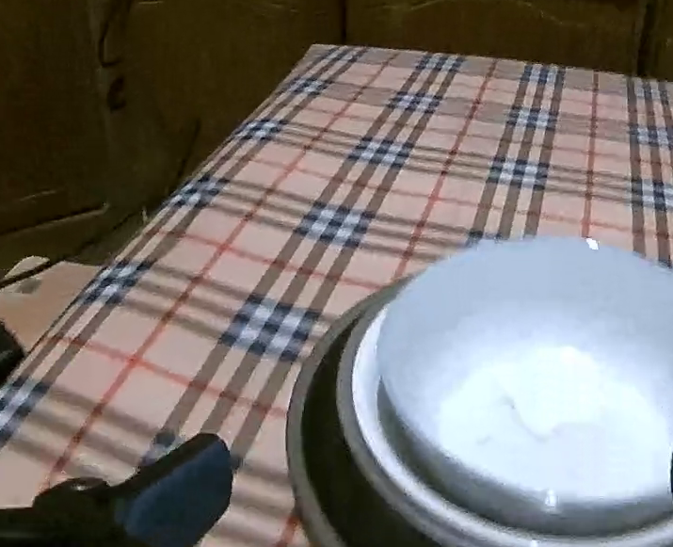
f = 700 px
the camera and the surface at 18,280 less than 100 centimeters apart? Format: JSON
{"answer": true}
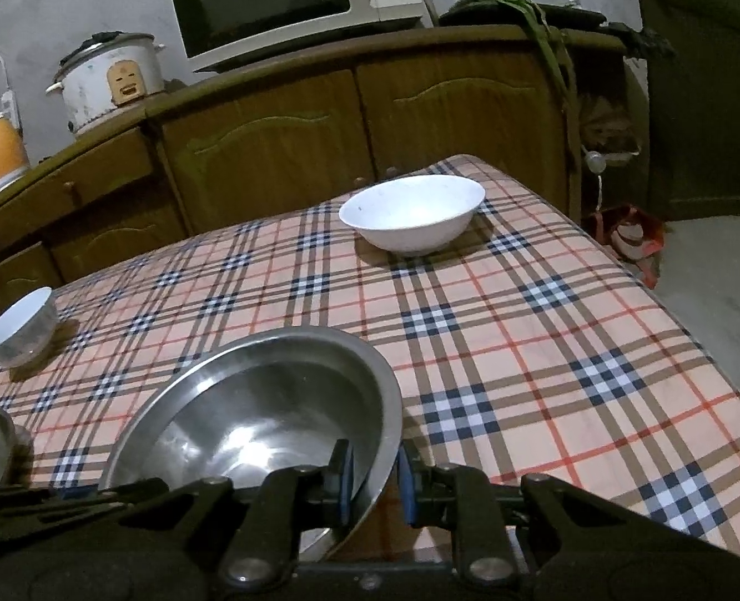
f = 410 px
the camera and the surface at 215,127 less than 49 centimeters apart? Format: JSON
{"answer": false}
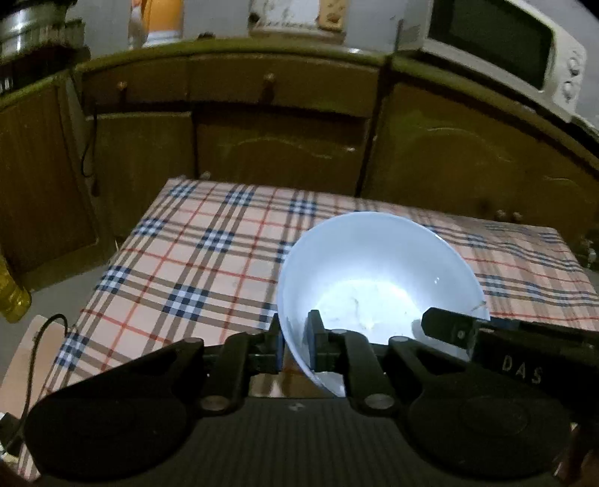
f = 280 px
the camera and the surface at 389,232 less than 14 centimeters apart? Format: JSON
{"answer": false}
